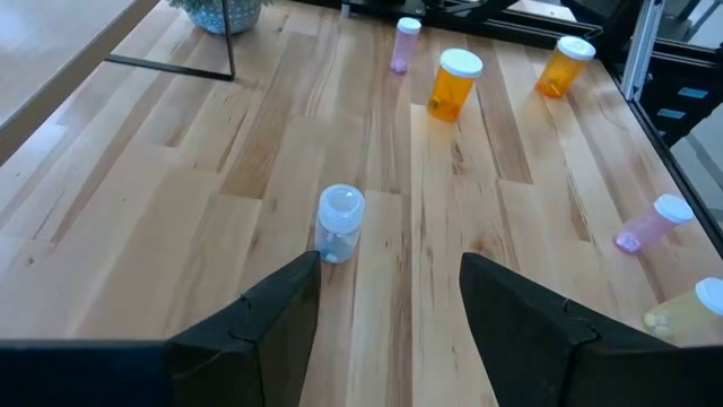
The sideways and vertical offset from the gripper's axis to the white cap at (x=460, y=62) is 9.2 cm right and 6.7 cm up.
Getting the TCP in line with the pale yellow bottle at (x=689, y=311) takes 23.7 cm right and 11.3 cm down.
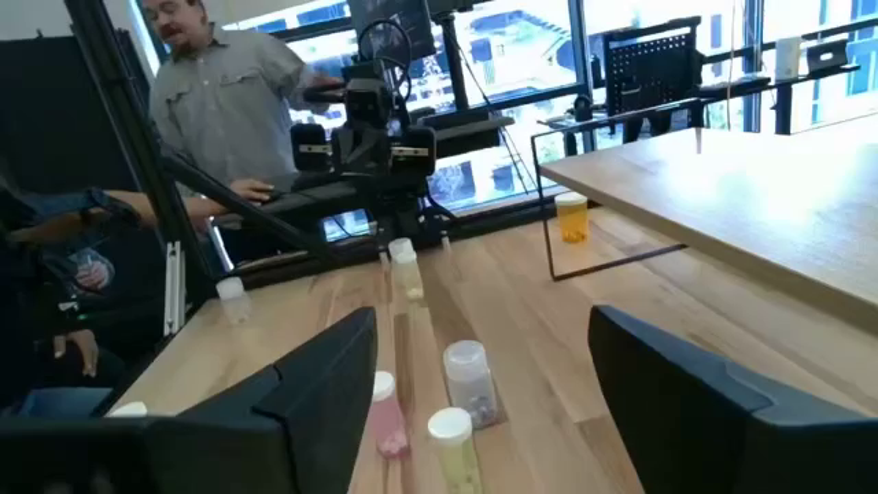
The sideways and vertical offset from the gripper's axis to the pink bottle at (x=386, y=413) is 5.5 cm left and 16.4 cm down.
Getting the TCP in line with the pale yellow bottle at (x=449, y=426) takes 1.0 cm left and 13.4 cm down.
